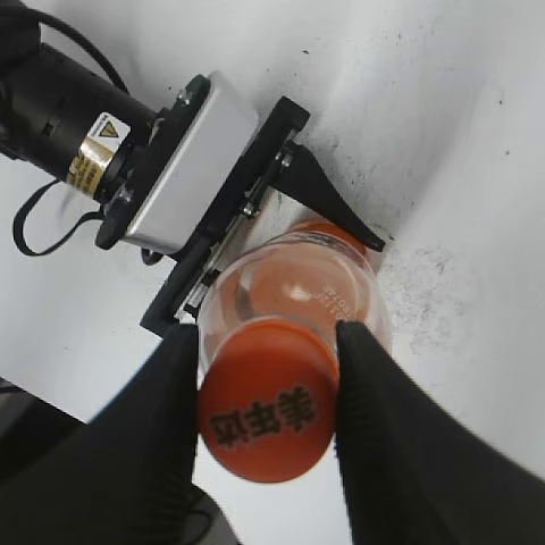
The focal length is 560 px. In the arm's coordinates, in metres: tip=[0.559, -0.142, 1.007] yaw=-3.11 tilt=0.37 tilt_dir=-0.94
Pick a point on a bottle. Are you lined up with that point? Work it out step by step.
Bottle: pixel (245, 411)
Spot straight below the gripper: (269, 368)
Offset right in the picture ≈ -0.001 m
Offset up in the picture ≈ -0.003 m
Picture right, in the arm's axes = (cos(yaw), sin(yaw)) = (cos(-3.11), sin(-3.11)) = (-1.000, -0.032)
Picture up, in the arm's axes = (-sin(yaw), cos(yaw)) = (0.032, -1.000)
Move = offset right × picture right + offset up × picture up = -0.001 × (-1.000, -0.032) + (-0.003) × (0.032, -1.000) = (0.001, 0.003) m
Target = tip + move = (0.559, -0.142) + (0.001, 0.003) = (0.560, -0.139) m
Distance to move = √(0.001² + 0.003²) = 0.003 m
Lined up (within 0.02 m)? 0.003 < 0.02, so yes
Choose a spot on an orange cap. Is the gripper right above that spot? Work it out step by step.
Orange cap: pixel (268, 391)
Spot straight below the gripper: (269, 368)
Offset right in the picture ≈ 0.003 m
Offset up in the picture ≈ 0.001 m
Picture right, in the arm's axes = (cos(yaw), sin(yaw)) = (cos(-3.11), sin(-3.11)) = (-1.000, -0.032)
Picture up, in the arm's axes = (-sin(yaw), cos(yaw)) = (0.032, -1.000)
Move = offset right × picture right + offset up × picture up = 0.003 × (-1.000, -0.032) + 0.001 × (0.032, -1.000) = (-0.003, -0.001) m
Target = tip + move = (0.559, -0.142) + (-0.003, -0.001) = (0.556, -0.143) m
Distance to move = √((-0.003)² + (-0.001)²) = 0.003 m
Lined up (within 0.02 m)? 0.003 < 0.02, so yes
